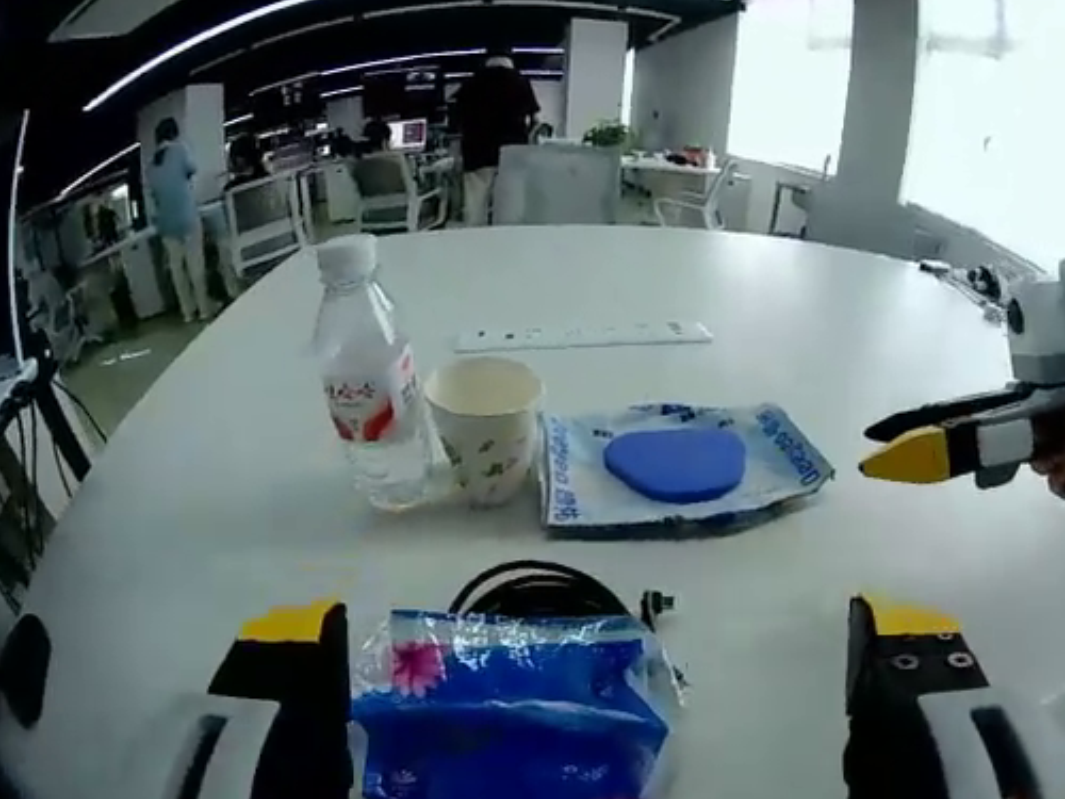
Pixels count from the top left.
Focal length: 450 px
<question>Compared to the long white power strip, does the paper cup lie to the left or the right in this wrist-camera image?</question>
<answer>left</answer>
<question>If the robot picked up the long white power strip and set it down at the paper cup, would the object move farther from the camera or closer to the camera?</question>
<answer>closer</answer>
